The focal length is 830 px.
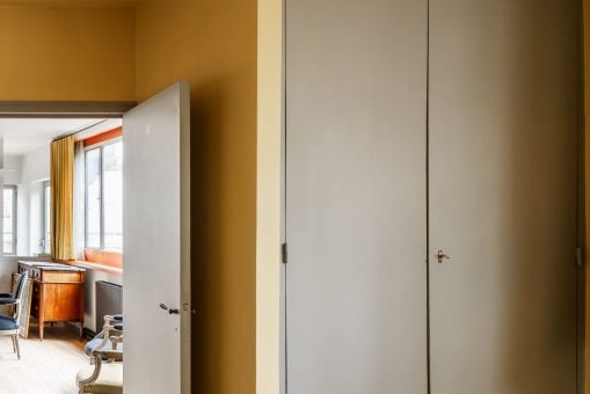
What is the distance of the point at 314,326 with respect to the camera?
2966 mm

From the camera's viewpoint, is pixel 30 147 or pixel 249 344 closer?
pixel 249 344

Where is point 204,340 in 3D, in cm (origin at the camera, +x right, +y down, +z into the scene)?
(-38, 60, 341)

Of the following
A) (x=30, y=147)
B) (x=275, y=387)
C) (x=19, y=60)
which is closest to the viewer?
(x=275, y=387)

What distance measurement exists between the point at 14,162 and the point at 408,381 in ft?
37.4

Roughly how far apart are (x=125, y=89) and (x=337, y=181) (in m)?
1.63

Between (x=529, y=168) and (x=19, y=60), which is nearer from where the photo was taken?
(x=529, y=168)

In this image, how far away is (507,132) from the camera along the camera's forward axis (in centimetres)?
311

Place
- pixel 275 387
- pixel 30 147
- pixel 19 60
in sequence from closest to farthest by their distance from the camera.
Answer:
1. pixel 275 387
2. pixel 19 60
3. pixel 30 147

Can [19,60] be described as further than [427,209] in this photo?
Yes

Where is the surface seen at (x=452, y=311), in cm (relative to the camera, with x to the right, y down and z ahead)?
(56, 41, 305)

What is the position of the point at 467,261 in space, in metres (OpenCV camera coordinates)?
(0.61, 0.23, 3.07)

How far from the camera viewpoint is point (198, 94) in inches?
137

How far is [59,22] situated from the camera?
13.4 ft

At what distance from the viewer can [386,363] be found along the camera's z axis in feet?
9.86

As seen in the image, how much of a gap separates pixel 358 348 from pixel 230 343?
50cm

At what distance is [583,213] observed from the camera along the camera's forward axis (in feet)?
10.3

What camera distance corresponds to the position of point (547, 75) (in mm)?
3146

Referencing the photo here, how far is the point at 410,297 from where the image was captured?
303cm

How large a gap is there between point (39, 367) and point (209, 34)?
5.01 m

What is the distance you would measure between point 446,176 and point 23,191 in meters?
11.1

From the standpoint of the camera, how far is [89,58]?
163 inches

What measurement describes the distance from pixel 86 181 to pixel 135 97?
593 cm
